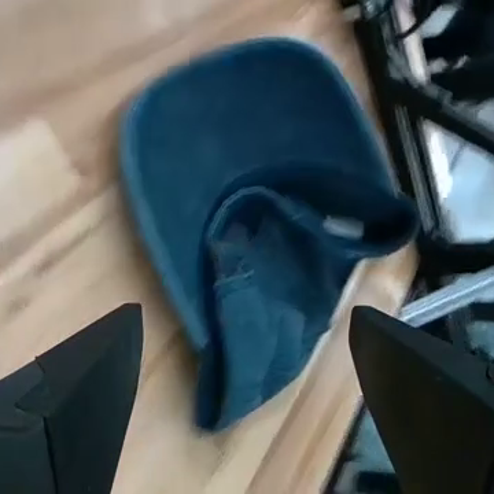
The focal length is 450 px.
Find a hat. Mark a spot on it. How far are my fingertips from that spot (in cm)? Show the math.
Where the fingertips would meet: at (255, 329), depth ≈ 11.0 cm
Hat: at (268, 205), depth ≈ 28.9 cm
Ahead = object depth - fingertip depth = 28.9 - 11.0 = 17.9 cm
Right of the fingertips ≈ 2.5 cm
Down from the fingertips ≈ -4.9 cm
Distance = √(ahead² + right² + down²) = √(17.9² + 2.5² + (-4.9)²) = 18.7 cm
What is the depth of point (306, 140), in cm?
28.0
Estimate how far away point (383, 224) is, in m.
0.288
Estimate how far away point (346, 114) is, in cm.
26.8
